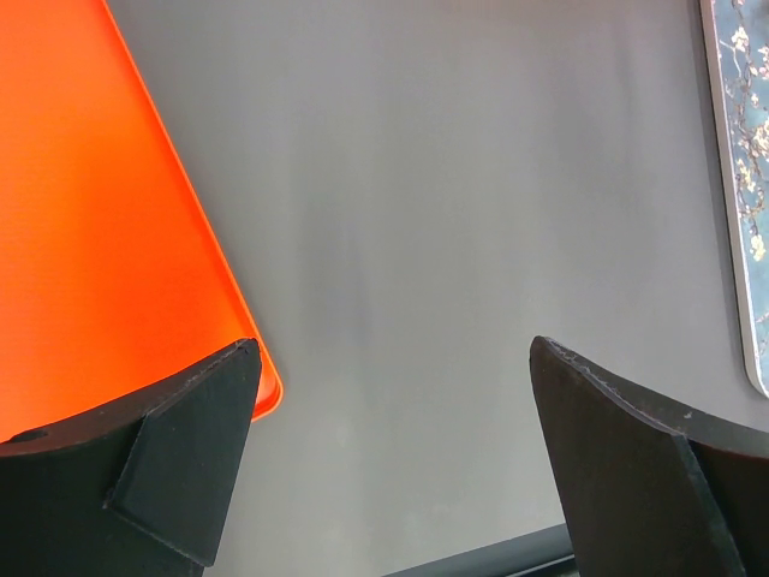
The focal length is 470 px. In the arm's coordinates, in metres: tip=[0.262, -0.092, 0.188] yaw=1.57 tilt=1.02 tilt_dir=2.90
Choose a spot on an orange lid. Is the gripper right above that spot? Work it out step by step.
Orange lid: at (118, 289)
Going straight down, the gripper lands at: (304, 343)
Offset right in the image: about -0.110 m
Offset up in the image: about 0.032 m
Image right, in the arm's axes = (cos(yaw), sin(yaw)) = (cos(1.57), sin(1.57)) = (0.001, 1.000)
Image up, in the arm's axes = (-sin(yaw), cos(yaw)) = (-1.000, 0.001)
Move = offset right * image right + offset up * image up = -0.110 * (0.001, 1.000) + 0.032 * (-1.000, 0.001) = (-0.032, -0.110) m
Target = tip + move = (0.262, -0.092) + (-0.032, -0.110) = (0.230, -0.202) m
Distance to move = sqrt((-0.032)^2 + (-0.110)^2) = 0.115 m
Lined up (within 0.02 m)? 0.115 >= 0.02, so no
